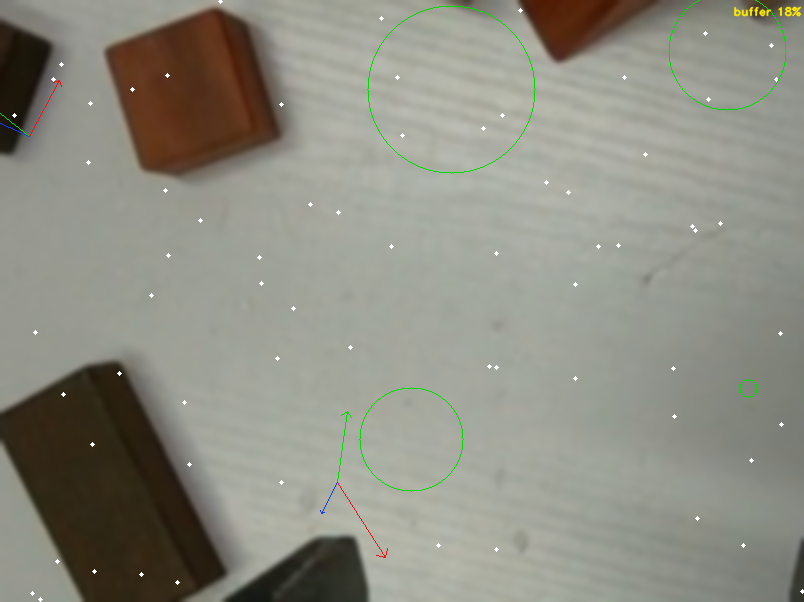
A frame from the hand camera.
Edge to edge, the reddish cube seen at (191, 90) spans 1.3 in.
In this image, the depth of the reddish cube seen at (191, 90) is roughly 10.2 in.
